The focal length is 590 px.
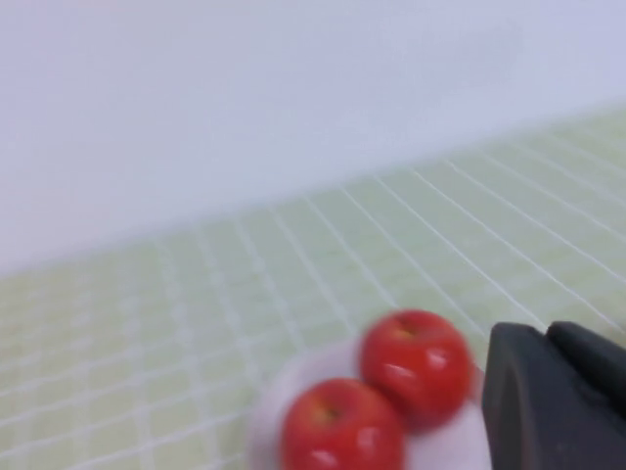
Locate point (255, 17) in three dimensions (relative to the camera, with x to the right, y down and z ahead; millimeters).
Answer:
(-59, -252, 651)

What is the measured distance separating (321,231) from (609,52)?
0.47 meters

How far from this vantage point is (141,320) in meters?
0.60

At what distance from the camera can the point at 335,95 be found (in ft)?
2.38

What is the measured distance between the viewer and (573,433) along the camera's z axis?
0.238ft

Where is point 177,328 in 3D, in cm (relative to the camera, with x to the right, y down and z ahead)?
(-12.8, 7.8, 57.8)

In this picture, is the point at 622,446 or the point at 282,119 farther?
the point at 282,119

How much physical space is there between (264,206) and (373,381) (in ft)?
1.38

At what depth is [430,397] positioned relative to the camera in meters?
0.38

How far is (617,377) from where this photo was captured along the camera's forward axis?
88mm

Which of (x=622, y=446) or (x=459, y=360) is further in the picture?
(x=459, y=360)

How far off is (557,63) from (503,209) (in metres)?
0.25

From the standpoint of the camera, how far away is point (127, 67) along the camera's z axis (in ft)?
2.10

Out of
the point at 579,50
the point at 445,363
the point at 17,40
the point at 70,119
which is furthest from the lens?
the point at 579,50

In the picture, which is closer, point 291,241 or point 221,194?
point 291,241

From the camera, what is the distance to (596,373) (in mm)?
90

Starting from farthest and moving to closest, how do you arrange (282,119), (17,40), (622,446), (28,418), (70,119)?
1. (282,119)
2. (70,119)
3. (17,40)
4. (28,418)
5. (622,446)

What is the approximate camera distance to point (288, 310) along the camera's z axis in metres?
0.57

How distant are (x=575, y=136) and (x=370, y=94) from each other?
30.0 centimetres

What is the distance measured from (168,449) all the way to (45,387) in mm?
157

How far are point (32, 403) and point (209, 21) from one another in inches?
16.48

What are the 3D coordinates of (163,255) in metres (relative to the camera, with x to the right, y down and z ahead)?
(-0.173, 0.008, 0.703)

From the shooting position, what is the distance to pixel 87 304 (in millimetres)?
639
